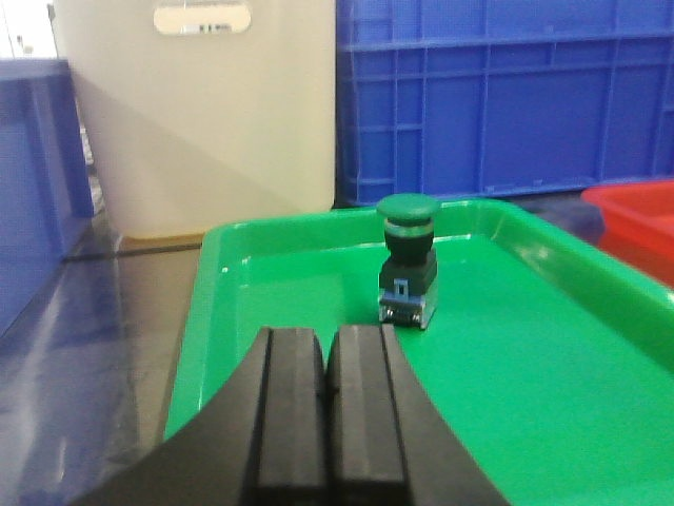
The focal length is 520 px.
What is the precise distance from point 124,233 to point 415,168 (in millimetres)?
289

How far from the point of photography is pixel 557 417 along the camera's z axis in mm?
234

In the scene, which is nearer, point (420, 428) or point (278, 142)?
point (420, 428)

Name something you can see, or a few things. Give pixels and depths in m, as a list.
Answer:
- cream tub (201, 105): 0.447 m
- green-capped button (408, 258): 0.300 m
- green tray (548, 369): 0.267 m

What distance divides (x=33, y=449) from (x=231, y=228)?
0.716 feet

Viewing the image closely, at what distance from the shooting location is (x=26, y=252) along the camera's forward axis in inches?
14.54

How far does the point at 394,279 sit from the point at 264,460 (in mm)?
236

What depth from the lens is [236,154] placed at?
1.530ft

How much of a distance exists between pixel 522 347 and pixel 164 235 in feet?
1.08

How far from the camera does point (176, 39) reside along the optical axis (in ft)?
1.40

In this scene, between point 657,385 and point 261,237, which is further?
point 261,237

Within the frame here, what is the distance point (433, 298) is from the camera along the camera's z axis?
317 millimetres

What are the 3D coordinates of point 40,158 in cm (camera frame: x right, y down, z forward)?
(-21.6, -5.4, 39.7)

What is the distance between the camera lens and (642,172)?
578 mm

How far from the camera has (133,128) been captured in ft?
1.46

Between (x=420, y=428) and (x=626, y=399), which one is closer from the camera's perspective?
(x=420, y=428)

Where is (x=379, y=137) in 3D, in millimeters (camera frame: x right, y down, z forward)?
(54, -92, 517)

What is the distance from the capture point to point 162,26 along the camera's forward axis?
0.42 metres
